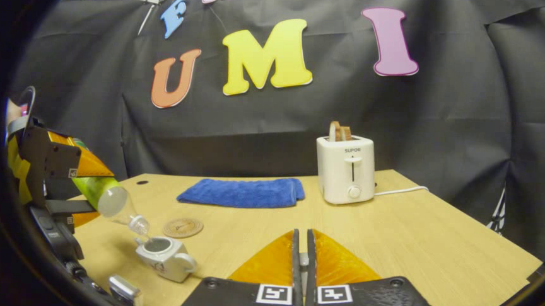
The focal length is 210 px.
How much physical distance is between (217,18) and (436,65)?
94.4 cm

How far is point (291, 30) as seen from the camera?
626mm

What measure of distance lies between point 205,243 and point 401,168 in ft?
2.05

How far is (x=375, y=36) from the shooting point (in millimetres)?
487

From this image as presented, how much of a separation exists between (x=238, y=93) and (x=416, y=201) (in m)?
0.70

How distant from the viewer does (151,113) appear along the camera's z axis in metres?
0.87

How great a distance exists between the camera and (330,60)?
0.59 meters

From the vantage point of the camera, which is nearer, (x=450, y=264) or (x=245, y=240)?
(x=450, y=264)

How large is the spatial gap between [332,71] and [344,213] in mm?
497

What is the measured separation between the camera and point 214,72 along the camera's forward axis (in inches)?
29.89

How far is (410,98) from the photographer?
496 millimetres

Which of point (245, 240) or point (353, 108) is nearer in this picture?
point (245, 240)

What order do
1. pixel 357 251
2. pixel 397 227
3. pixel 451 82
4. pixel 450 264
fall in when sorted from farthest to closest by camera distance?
pixel 451 82 → pixel 397 227 → pixel 357 251 → pixel 450 264

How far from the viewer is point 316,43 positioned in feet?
1.96

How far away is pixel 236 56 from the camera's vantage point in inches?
28.30

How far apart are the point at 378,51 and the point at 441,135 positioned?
367 mm

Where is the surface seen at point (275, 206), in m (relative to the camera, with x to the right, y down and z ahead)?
(0.004, 0.152, 0.489)

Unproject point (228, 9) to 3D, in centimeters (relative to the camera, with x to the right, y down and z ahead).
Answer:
(-24.8, -74.8, 71.0)

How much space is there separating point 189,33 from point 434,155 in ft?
4.01

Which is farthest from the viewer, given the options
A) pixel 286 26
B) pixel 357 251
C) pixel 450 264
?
pixel 286 26

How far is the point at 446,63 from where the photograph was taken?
0.40m

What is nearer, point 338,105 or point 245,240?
point 245,240

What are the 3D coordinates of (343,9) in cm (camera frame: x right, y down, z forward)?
(23.5, -59.9, 53.3)
